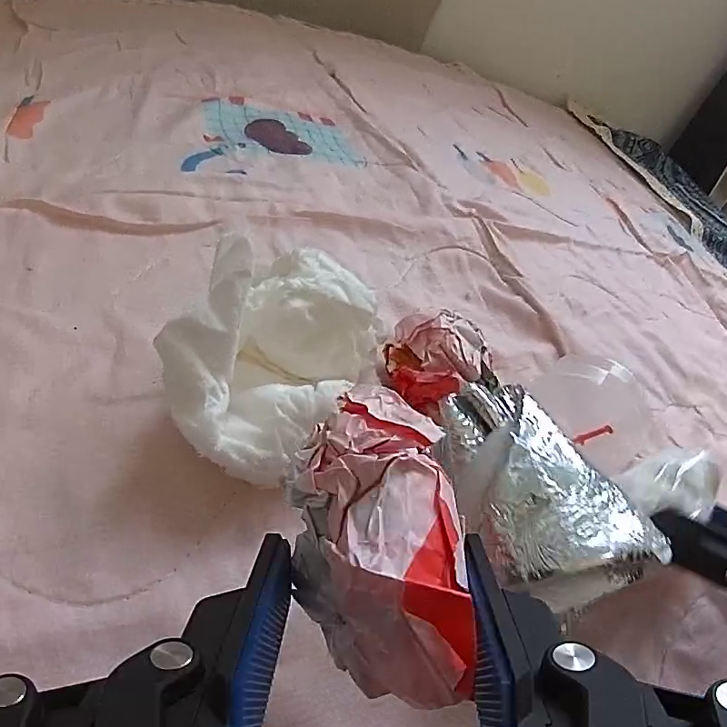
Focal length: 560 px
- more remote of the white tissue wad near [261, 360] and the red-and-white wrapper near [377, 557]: The white tissue wad
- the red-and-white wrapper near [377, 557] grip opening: 3.3 cm
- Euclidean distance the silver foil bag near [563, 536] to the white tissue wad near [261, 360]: 11.1 cm
